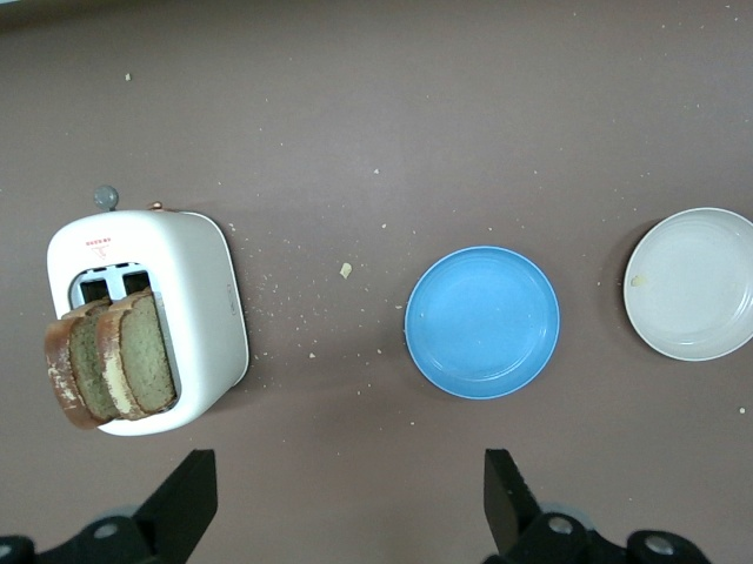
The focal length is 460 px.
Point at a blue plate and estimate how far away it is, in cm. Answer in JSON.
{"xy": [482, 311], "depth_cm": 59.6}
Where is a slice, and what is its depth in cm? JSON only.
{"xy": [72, 355], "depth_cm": 37.1}
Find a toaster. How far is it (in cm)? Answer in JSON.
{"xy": [113, 253], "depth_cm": 42.7}
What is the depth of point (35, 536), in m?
0.626
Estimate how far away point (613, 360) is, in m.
0.612
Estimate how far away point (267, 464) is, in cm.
62.1
